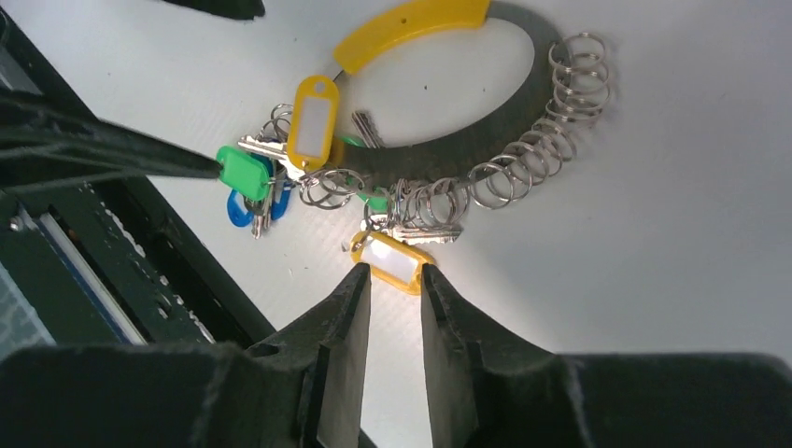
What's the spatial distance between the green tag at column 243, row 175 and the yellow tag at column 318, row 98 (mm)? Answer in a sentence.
The distance is about 60 mm.
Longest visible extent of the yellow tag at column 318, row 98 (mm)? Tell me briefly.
Around 48 mm, longest side.
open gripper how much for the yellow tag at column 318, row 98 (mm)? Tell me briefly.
Something like 21 mm.
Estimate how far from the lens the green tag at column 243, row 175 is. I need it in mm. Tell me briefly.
Somewhere near 219 mm.
